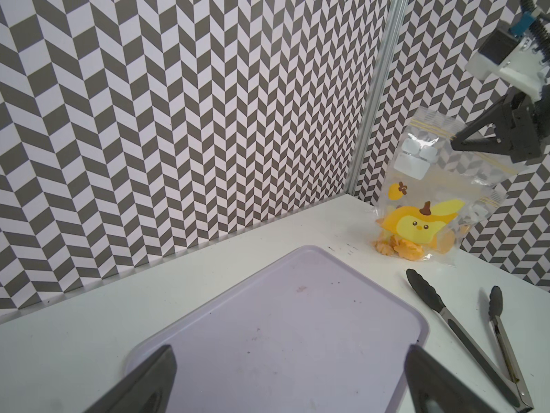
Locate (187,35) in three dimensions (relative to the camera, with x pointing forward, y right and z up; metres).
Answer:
(0.363, -0.132, 0.241)

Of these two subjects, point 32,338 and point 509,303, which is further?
point 509,303

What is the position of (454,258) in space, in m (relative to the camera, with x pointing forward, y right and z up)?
(0.523, 0.413, -0.111)

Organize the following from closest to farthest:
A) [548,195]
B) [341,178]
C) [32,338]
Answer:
[32,338] → [548,195] → [341,178]

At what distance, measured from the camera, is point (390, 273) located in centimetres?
48.8

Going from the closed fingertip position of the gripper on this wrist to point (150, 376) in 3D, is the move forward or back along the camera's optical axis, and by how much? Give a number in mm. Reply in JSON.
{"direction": "back", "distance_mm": 20}

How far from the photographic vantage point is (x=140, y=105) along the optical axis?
0.358 m

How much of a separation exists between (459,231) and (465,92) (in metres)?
0.358

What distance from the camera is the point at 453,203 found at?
1.458 feet

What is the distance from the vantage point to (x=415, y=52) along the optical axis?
650 millimetres

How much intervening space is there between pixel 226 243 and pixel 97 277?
23.6 centimetres

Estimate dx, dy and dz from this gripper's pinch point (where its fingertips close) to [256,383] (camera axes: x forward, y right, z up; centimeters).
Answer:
(18.5, -2.4, -15.2)

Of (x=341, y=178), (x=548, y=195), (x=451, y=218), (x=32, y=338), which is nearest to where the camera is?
(x=32, y=338)

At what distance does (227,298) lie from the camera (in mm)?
383

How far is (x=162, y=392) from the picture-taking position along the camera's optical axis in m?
0.079

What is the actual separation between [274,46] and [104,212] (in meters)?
0.419

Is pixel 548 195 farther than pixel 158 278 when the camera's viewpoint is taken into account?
Yes

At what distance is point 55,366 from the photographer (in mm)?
271

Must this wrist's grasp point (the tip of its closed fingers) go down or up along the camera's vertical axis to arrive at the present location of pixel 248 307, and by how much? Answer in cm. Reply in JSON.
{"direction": "down", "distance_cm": 10.1}

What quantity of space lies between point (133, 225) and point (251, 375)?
313 mm

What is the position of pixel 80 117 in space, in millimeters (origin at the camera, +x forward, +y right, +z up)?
(319, -264, 112)

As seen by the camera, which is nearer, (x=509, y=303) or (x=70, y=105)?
(x=70, y=105)

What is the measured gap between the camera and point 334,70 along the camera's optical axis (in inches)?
23.78

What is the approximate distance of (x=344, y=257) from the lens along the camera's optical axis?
51.5 cm

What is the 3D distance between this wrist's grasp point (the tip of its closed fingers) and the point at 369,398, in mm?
277

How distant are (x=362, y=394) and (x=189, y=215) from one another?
409 mm

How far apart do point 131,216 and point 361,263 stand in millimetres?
467
